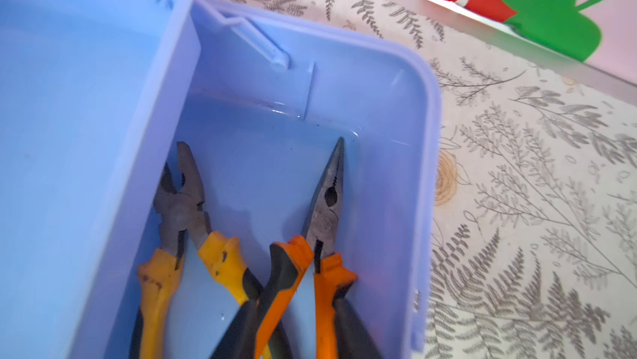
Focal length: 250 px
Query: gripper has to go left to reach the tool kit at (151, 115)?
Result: yes
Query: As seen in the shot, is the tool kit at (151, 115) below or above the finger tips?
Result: The tool kit at (151, 115) appears above the finger tips in the shot.
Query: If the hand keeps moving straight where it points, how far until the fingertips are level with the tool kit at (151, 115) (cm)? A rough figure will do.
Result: Something like 2 cm.
